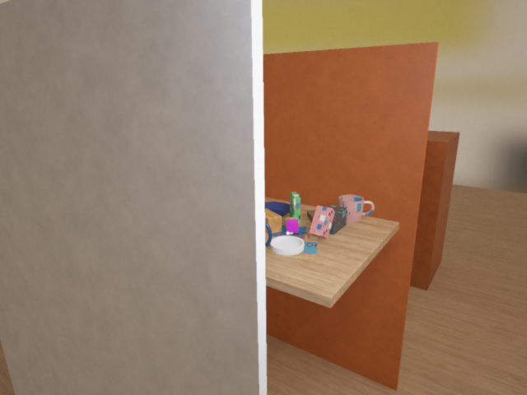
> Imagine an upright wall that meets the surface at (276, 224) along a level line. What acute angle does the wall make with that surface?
0 deg.
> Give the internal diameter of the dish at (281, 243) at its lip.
9 centimetres.
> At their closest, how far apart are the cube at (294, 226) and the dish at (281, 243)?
6 centimetres.
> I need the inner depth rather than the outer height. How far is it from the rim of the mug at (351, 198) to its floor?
7 centimetres.
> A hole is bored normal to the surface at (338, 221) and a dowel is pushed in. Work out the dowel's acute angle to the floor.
0 deg.
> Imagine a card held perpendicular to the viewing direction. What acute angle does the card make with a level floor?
73 deg.
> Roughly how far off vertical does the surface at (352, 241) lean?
90 deg.
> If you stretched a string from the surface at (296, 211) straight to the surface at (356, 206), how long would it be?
20 centimetres.
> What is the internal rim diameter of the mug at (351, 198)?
8 centimetres.
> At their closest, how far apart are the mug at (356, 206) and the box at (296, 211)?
14 centimetres.
